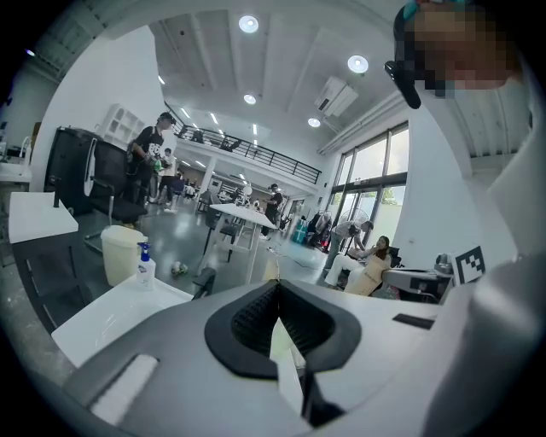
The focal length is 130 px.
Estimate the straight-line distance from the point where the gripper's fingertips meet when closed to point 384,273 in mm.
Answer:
220

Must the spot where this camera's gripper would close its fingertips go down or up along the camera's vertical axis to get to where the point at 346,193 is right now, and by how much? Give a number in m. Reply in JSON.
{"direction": "up", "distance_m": 0.885}

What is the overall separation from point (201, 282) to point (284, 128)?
678.3 centimetres

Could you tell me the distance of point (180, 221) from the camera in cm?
229.9

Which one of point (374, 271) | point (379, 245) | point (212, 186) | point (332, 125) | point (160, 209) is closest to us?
point (374, 271)

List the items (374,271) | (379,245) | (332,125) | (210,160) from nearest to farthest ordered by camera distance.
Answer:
(374,271), (379,245), (332,125), (210,160)

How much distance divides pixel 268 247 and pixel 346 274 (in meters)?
1.719

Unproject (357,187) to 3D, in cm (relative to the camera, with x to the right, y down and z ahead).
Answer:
(263.4, -93.7, 360.5)

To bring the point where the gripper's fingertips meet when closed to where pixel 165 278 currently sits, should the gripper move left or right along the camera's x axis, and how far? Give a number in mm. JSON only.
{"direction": "left", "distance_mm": 938}

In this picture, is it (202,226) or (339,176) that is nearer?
(202,226)

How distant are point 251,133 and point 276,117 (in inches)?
63.34

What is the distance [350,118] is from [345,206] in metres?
3.482

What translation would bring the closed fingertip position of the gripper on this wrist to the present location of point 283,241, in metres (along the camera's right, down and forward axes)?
(0.276, 0.707, 3.753)

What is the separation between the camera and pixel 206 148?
5104mm

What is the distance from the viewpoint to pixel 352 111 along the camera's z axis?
3.446 m

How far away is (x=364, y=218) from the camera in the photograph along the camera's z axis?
3121 millimetres

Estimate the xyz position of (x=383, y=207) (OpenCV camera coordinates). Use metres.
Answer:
(2.730, -0.230, 2.661)

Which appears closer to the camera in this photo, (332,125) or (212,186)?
(212,186)

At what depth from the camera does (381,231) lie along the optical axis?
2.526 metres

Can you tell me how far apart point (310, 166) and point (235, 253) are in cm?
555.9

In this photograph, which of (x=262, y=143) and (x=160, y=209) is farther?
(x=262, y=143)

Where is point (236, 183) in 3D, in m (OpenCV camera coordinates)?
(-1.892, -1.671, 6.256)

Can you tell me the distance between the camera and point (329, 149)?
525.1 cm

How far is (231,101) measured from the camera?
4625 mm

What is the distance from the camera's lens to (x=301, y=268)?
230.2cm

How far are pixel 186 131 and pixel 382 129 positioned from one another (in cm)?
832.5

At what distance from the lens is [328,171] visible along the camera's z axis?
5.291 metres
